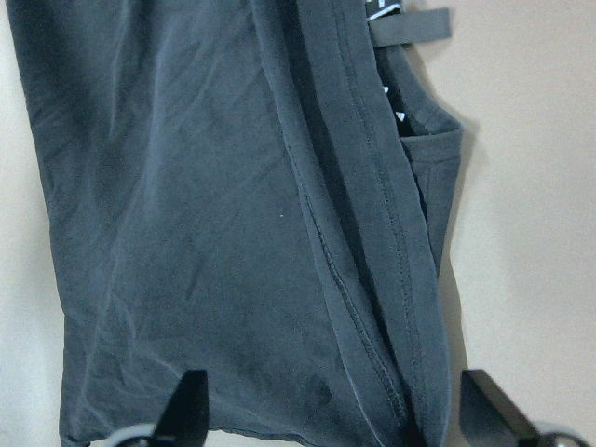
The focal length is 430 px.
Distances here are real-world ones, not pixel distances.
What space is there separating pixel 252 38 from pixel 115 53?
5.23 inches

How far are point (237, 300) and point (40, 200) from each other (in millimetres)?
241

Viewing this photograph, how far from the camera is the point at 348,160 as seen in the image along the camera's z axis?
0.865 ft

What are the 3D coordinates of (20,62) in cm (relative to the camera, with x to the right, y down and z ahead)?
(-24.5, -14.1, 37.8)

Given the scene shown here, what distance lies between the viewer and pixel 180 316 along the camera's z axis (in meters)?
0.329

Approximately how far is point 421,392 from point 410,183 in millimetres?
121

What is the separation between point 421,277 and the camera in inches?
9.81

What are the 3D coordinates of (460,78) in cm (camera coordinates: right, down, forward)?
(9.4, -8.4, 25.1)

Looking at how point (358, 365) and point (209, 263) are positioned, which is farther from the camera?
point (209, 263)

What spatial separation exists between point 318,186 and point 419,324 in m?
0.102

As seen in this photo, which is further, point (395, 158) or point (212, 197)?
point (212, 197)

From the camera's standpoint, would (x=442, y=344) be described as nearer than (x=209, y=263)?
Yes

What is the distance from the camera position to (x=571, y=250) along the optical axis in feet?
0.761

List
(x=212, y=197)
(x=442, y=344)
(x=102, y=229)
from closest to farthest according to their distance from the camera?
(x=442, y=344)
(x=212, y=197)
(x=102, y=229)

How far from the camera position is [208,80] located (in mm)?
308

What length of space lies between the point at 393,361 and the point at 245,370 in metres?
0.111

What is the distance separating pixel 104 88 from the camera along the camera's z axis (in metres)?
0.359

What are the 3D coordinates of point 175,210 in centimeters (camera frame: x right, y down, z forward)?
(-9.4, -0.8, 32.7)

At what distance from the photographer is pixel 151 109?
0.343m

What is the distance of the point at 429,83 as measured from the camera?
25.6 cm

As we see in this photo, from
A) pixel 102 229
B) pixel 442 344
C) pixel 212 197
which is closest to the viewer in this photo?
pixel 442 344

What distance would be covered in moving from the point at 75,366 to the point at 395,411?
0.952 ft

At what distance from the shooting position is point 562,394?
0.232 meters
